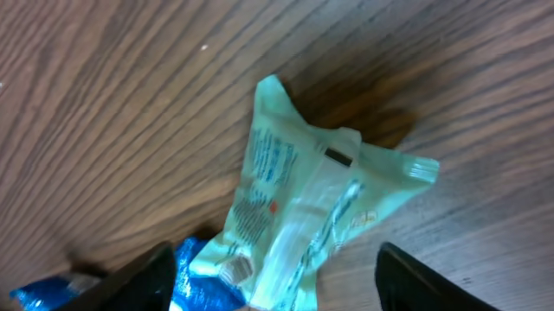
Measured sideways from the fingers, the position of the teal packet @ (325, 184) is 0.8 inches right.
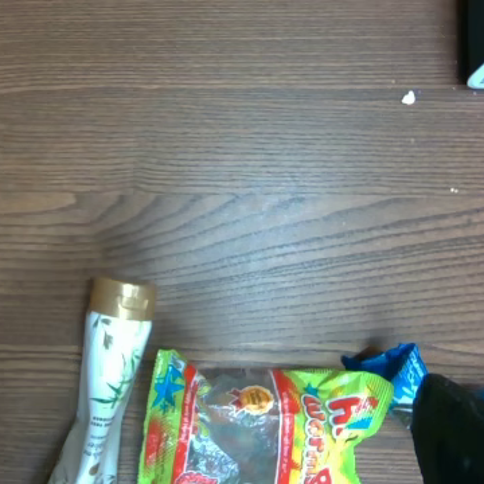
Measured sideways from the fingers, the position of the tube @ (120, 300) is 1.6 inches left.
